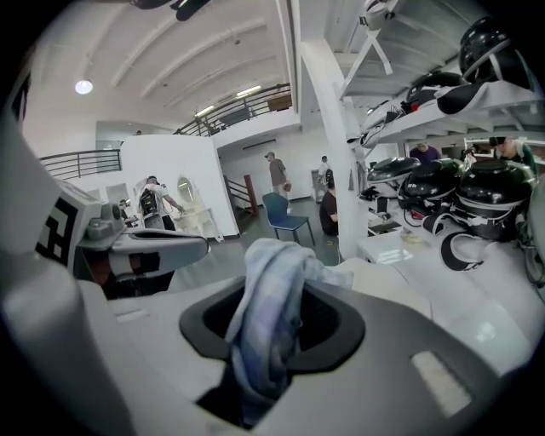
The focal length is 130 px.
The offset in depth of the spot at pixel (275, 123) relative to the spot at pixel (341, 136) is 2.05 m.
The offset in depth of the spot at pixel (178, 120) relative to the spot at pixel (189, 147) is 2.13 m.
The offset in depth of the spot at pixel (270, 140) relative to the spot at pixel (212, 213) is 1.40 m.
The range from the camera to the spot at pixel (231, 253) is 2.00 m.
Going straight from the spot at pixel (189, 147) to the spot at pixel (275, 123) covers 2.18 m.
The vector from the spot at pixel (341, 136) to the spot at pixel (212, 213) has a length of 2.43 m.
